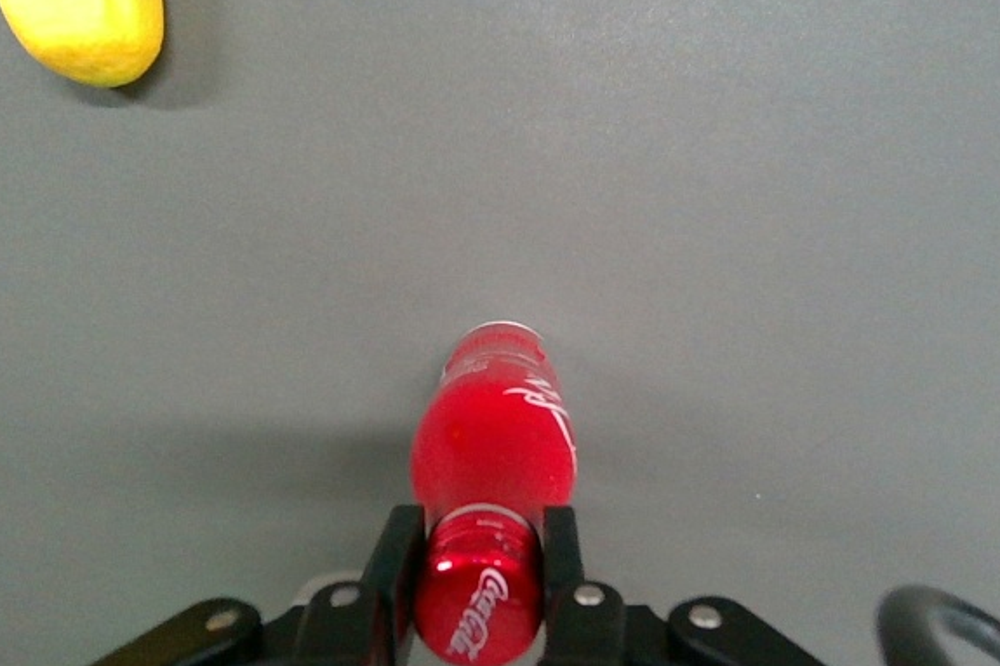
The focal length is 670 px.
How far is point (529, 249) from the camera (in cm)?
30.2
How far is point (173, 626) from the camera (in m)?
0.102
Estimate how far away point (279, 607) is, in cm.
32.7
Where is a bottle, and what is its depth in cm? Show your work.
Pixel: (494, 459)
Endpoints: (414, 495), (569, 495)
Size in the image = 569 − 414 = 155 px
Physical size ≈ 4.1 cm
Depth = focal length × physical size ÷ size in the image = 670 × 4.1 ÷ 155 = 17.7 cm
